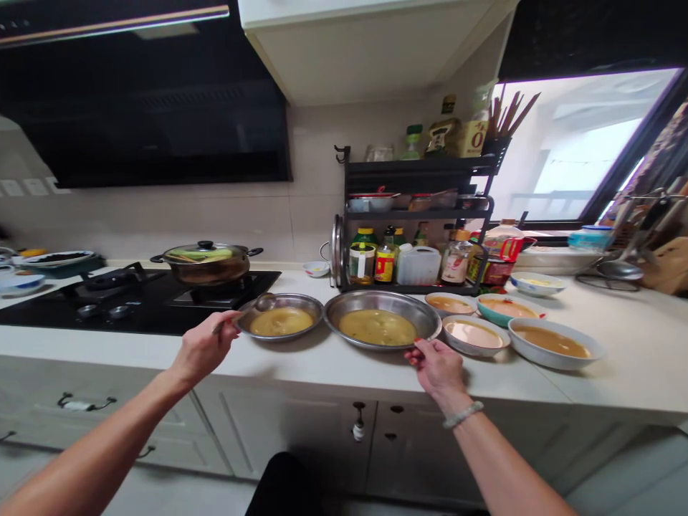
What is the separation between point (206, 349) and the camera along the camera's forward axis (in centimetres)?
26.8

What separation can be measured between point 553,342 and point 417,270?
349mm

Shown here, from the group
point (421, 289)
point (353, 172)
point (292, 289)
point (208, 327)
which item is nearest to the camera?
point (208, 327)

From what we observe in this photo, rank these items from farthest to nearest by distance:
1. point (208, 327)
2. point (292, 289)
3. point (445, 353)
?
point (292, 289) > point (445, 353) > point (208, 327)

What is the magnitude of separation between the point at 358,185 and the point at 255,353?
633mm

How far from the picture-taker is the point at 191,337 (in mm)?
267

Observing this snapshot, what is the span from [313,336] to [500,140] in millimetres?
836

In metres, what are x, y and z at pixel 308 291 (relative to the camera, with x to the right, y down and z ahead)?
(-0.132, 0.158, 0.783)

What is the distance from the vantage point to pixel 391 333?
0.522 meters

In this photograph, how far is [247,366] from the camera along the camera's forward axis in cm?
41.4

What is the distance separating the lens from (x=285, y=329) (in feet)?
1.694

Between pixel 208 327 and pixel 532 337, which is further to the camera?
pixel 532 337

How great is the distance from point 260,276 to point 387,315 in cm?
51.3

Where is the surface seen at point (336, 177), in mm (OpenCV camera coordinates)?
(-29, -382, 799)

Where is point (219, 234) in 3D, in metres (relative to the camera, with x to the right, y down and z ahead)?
(-0.645, -0.160, 1.071)

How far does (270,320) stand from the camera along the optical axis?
1.743ft

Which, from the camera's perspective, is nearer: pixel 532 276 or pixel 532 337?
pixel 532 337

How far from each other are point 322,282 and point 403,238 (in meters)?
0.360

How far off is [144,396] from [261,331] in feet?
0.869

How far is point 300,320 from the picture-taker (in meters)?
0.550

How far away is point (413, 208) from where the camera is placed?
26.72 inches

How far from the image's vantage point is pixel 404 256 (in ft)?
2.376

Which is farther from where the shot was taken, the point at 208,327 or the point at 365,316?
the point at 365,316
